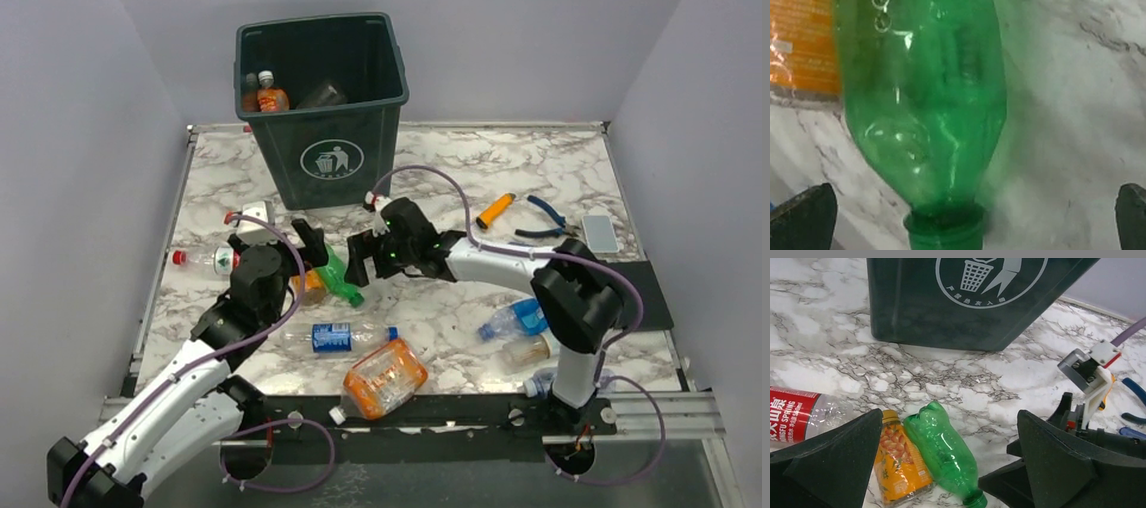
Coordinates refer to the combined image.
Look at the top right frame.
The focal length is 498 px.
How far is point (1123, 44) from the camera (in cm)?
18.4
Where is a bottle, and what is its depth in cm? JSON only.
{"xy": [919, 41], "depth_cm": 16.0}
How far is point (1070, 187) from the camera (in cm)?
19.8
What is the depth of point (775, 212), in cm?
12.1
